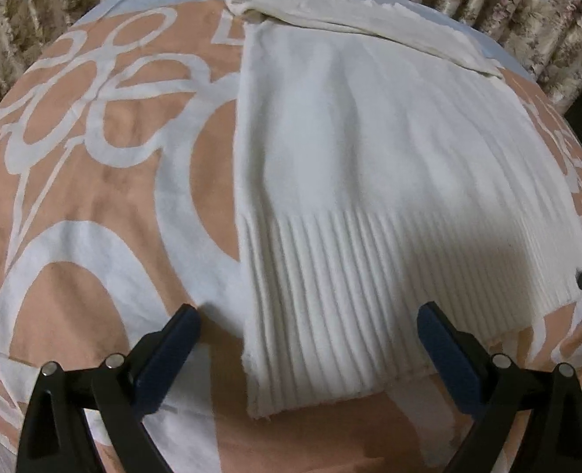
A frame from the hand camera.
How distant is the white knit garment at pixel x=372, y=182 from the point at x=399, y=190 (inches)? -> 0.7 inches
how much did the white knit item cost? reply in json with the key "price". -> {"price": "can't tell from the photo"}
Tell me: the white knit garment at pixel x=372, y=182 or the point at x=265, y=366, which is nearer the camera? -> the point at x=265, y=366
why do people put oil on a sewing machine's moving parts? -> it cuts friction and wear so the parts run smoothly.
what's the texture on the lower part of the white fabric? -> vertical ribbing
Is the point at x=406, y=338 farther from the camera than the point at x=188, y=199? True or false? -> false
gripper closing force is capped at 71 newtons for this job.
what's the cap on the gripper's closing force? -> 71 newtons
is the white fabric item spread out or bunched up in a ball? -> spread out
